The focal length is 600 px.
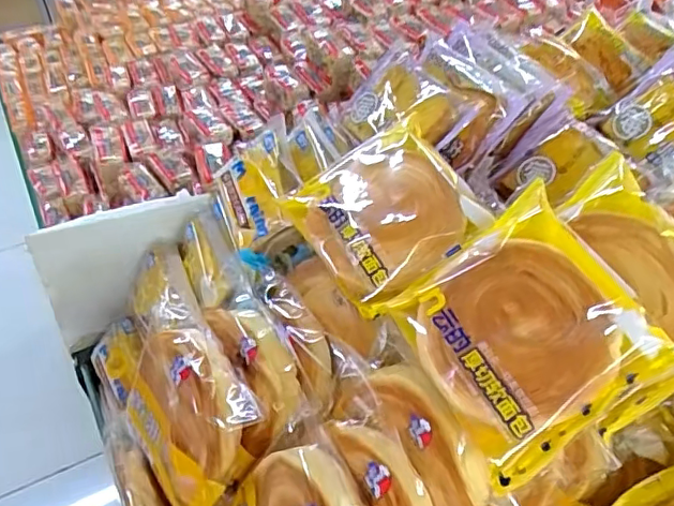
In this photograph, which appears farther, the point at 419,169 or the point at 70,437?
the point at 70,437

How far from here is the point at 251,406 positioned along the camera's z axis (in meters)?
0.435

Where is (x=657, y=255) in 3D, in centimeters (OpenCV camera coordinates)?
(22.6, 0.2, 41.9)

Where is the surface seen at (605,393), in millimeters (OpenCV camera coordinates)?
(168, 88, 370)

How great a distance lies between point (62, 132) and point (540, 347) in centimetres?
68.3

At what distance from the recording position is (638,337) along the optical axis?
36.8 cm

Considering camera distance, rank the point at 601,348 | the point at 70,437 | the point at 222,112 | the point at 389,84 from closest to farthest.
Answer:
the point at 601,348
the point at 389,84
the point at 222,112
the point at 70,437

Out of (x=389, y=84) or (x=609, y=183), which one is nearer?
(x=609, y=183)

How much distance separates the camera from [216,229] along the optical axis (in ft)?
1.982

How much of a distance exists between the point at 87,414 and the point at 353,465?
1.502 m

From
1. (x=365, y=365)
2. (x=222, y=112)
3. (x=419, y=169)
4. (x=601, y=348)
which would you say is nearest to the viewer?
(x=601, y=348)

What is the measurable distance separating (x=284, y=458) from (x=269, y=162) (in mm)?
267

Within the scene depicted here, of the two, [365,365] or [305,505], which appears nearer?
[305,505]

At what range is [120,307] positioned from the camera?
24.95 inches

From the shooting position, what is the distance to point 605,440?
1.337 ft

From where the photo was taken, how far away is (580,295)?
0.400 meters

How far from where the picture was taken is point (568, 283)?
406 mm

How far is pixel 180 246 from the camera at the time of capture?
2.005 feet

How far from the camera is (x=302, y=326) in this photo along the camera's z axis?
0.502 meters

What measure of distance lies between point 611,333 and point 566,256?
63 mm

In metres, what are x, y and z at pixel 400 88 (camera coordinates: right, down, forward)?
(0.060, -0.157, 0.571)

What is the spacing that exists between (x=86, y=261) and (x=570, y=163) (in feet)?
1.523

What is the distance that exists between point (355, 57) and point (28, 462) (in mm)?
1629
